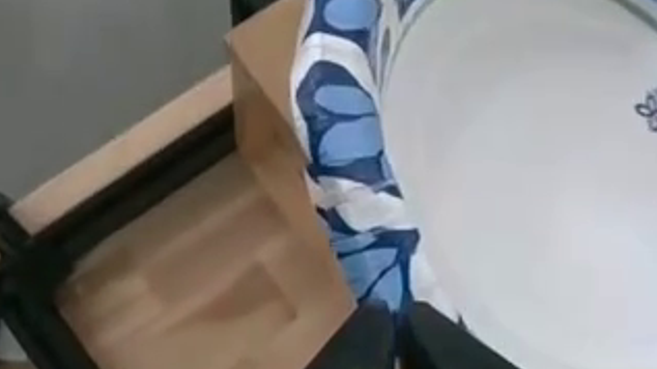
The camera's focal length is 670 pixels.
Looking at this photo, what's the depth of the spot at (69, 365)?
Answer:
33.5 cm
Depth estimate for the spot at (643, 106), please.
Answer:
19.8 cm
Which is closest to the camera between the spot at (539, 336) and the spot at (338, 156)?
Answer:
the spot at (338, 156)
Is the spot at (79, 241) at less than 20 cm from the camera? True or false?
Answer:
false
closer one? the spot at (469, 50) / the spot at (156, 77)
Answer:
the spot at (469, 50)
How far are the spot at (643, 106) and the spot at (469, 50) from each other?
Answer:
6.0 cm
